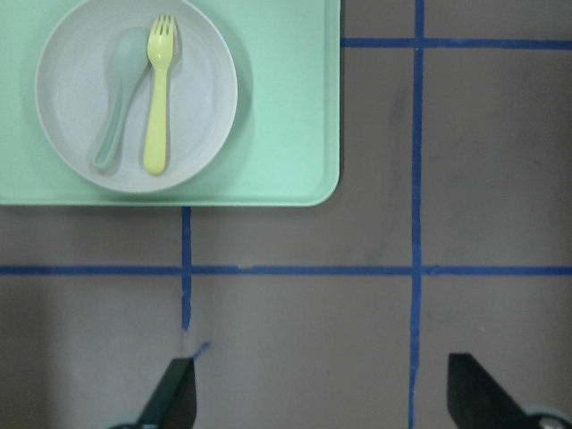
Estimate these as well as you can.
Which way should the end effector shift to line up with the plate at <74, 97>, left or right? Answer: left
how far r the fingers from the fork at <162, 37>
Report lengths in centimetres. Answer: approximately 37.0 cm
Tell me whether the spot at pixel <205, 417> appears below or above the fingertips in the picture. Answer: below
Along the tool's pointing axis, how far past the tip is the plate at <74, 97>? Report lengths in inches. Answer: approximately 10.9 in
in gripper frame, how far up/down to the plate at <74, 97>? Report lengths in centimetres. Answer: 15.0 cm up
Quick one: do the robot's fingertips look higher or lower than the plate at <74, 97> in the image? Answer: lower
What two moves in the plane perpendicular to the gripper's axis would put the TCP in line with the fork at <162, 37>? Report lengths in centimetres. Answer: 13.9 cm left / 20.7 cm up
